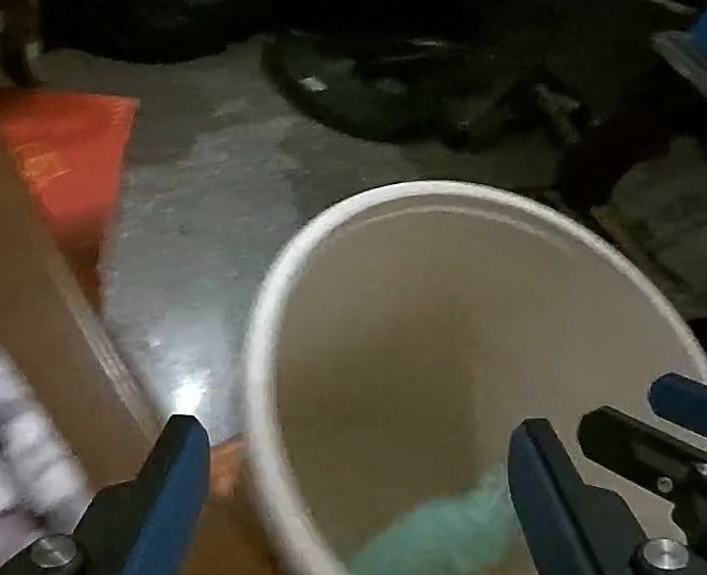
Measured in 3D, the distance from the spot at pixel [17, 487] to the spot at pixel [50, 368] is 5 centimetres.
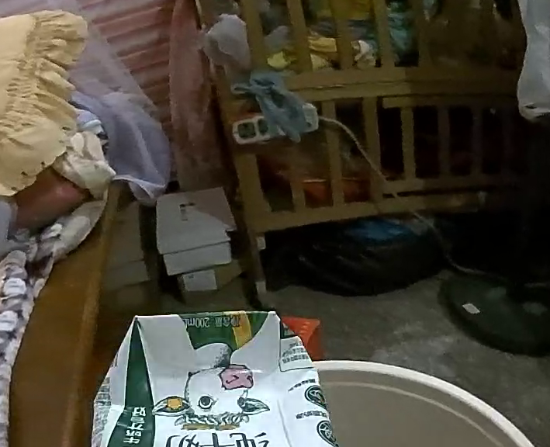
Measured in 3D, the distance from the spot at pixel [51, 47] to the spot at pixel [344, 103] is 60 centimetres.
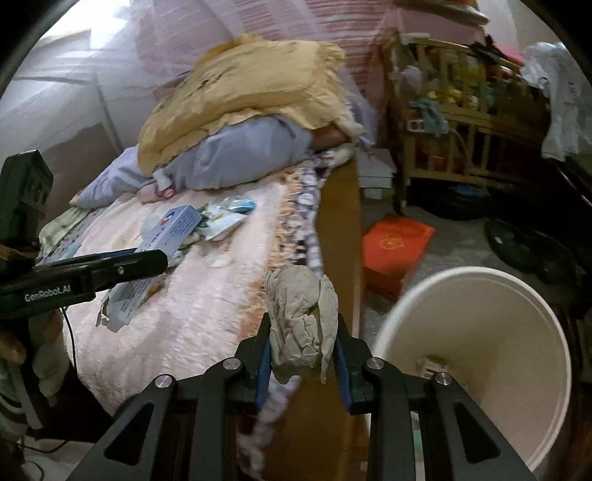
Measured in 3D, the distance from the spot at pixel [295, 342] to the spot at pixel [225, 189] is 51 centimetres.
